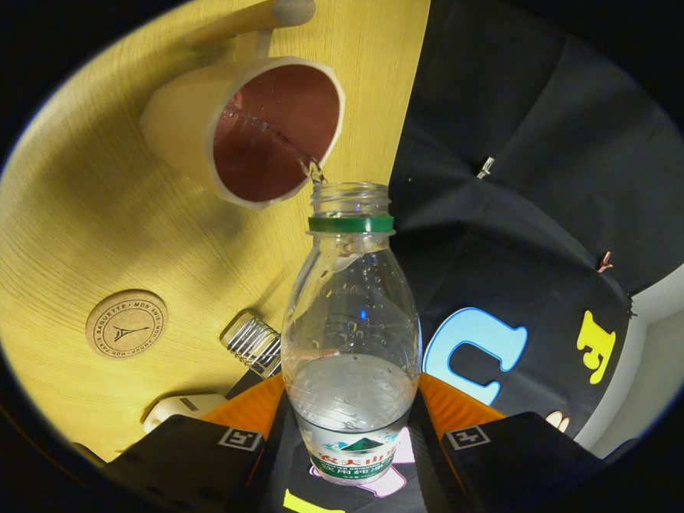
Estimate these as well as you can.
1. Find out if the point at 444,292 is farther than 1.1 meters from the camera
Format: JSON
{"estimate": false}
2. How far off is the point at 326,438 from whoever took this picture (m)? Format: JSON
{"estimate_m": 0.09}
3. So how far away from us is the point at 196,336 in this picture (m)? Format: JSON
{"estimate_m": 0.32}
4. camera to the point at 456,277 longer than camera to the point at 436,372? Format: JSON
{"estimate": true}
